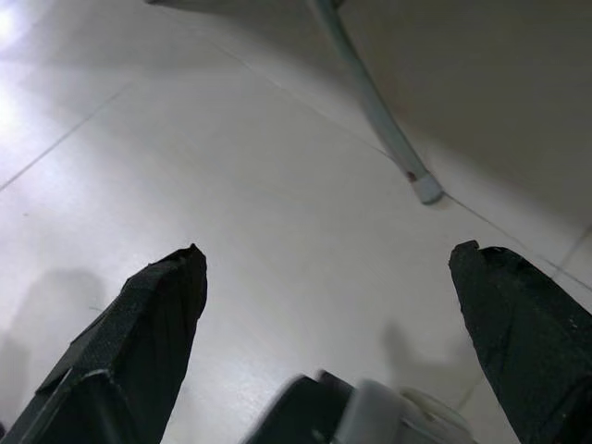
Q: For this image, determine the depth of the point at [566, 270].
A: approximately 353 millimetres
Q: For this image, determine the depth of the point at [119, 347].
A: approximately 63 millimetres
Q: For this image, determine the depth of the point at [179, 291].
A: approximately 85 millimetres
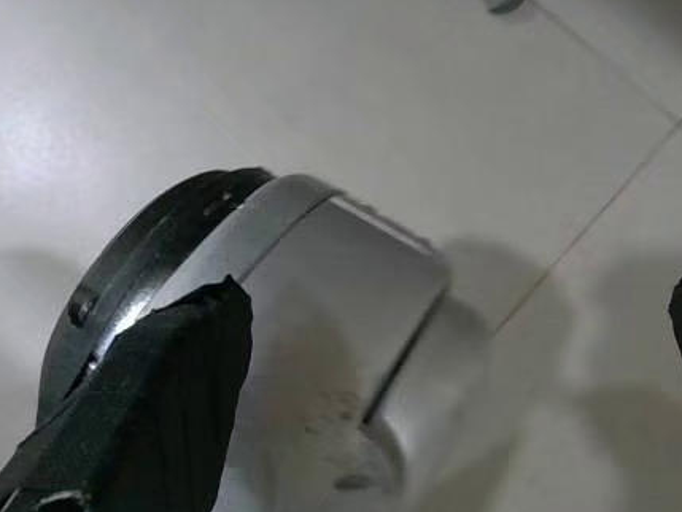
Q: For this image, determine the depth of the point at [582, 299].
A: approximately 358 millimetres
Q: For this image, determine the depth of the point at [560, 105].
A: approximately 378 millimetres
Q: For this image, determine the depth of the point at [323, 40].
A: approximately 387 millimetres
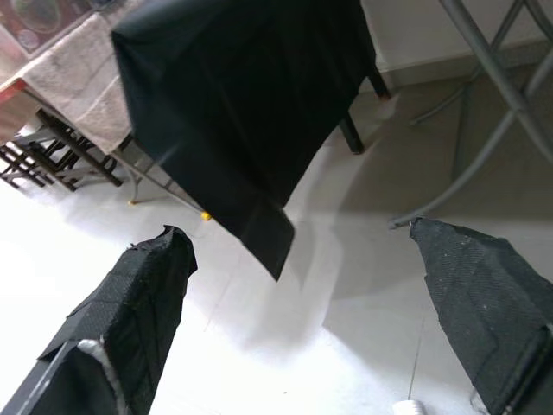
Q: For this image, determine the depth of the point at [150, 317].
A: approximately 73 millimetres
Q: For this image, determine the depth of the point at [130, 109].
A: approximately 507 millimetres
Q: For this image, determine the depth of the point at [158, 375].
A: approximately 78 millimetres
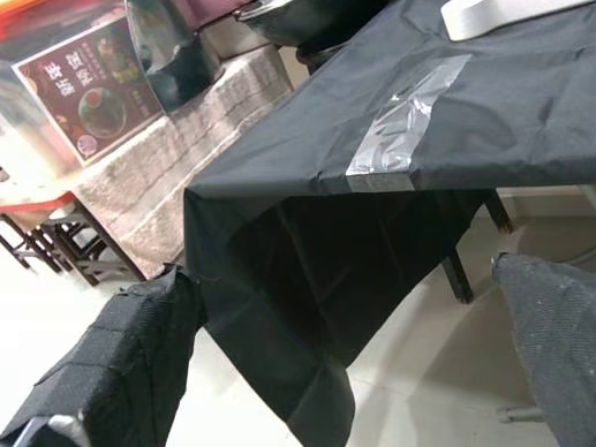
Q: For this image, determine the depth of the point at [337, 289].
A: approximately 782 millimetres
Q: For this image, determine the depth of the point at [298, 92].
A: approximately 647 millimetres
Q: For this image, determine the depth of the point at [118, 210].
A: approximately 876 millimetres
